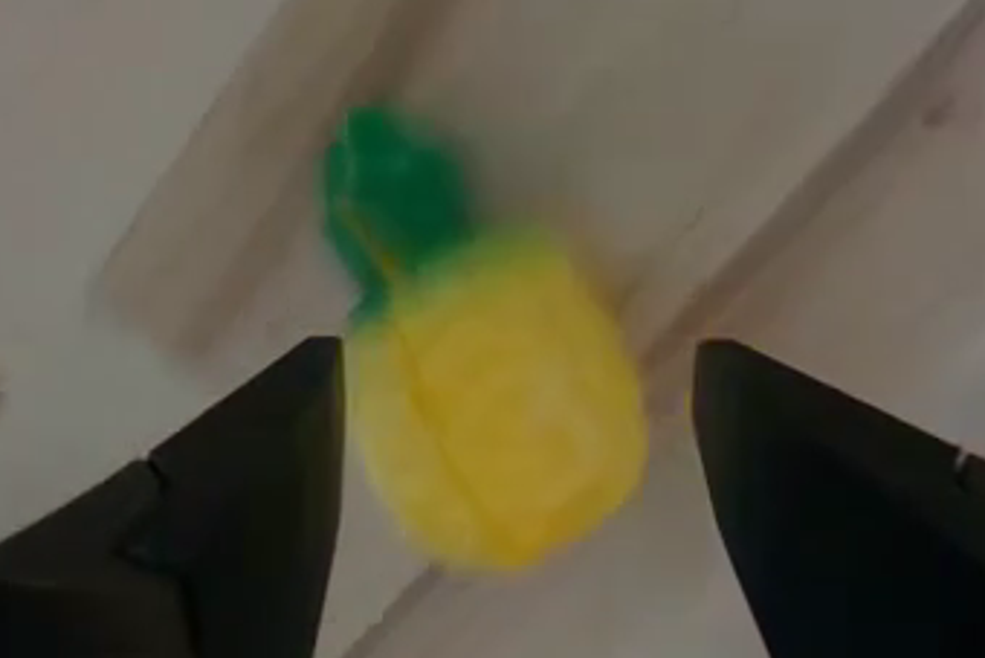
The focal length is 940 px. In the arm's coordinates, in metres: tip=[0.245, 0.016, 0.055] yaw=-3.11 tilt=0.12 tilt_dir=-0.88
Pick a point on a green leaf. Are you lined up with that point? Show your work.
Green leaf: at (398, 195)
Spot straight below the gripper: (518, 294)
Error right in the image ≈ -0.019 m
Error up in the image ≈ 0.013 m
Image right, in the arm's axes = (cos(yaw), sin(yaw)) = (cos(-3.11), sin(-3.11)) = (-1.000, -0.032)
Image up, in the arm's axes = (-sin(yaw), cos(yaw)) = (0.032, -1.000)
Move = error right · image right + error up · image up = -0.019 · (-1.000, -0.032) + 0.013 · (0.032, -1.000) = (0.019, -0.012) m
Target = tip + move = (0.245, 0.016) + (0.019, -0.012) = (0.264, 0.004) m
Distance to move = √(0.019² + (-0.012)²) = 0.022 m
Lined up (within 0.02 m)? 0.022 ≥ 0.02, so no
